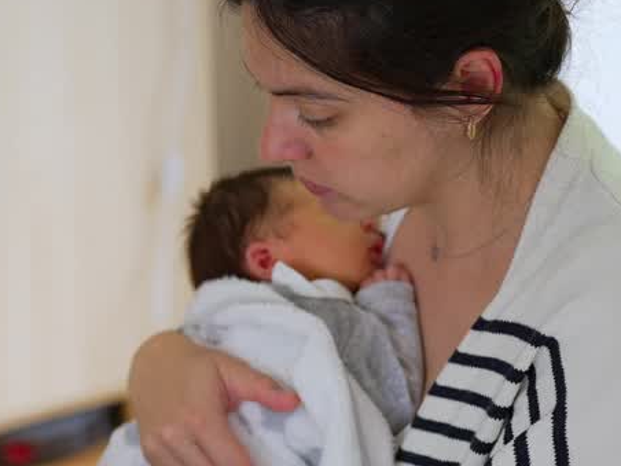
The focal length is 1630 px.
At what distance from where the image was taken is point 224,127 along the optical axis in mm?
3151

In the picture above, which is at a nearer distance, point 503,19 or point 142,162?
point 503,19

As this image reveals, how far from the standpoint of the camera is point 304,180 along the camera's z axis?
1240 millimetres

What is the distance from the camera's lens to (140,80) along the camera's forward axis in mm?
2754

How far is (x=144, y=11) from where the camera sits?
272 cm

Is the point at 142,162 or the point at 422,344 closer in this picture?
the point at 422,344

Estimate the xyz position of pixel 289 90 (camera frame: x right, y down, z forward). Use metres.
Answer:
(-0.02, -0.10, 1.19)

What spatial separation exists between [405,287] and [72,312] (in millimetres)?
1523

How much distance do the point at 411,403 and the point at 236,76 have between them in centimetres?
183

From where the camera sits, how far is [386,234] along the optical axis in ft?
5.07

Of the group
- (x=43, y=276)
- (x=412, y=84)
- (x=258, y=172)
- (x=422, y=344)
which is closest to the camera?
(x=412, y=84)

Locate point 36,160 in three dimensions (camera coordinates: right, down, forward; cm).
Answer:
(-46, -12, 271)

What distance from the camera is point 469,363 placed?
47.2 inches

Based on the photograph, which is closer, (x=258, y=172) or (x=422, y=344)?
(x=422, y=344)

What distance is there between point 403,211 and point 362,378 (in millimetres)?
247

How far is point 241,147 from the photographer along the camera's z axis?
3.17m

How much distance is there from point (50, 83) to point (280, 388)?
1.45 meters

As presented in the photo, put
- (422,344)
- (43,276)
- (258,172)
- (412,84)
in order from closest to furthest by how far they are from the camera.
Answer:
1. (412,84)
2. (422,344)
3. (258,172)
4. (43,276)

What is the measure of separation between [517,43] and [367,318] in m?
0.29

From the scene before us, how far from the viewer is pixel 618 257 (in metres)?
1.16

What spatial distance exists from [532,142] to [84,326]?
1694mm

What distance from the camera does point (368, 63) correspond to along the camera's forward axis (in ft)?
3.75

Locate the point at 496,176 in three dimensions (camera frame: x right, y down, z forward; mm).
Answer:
(145, -44, 1292)
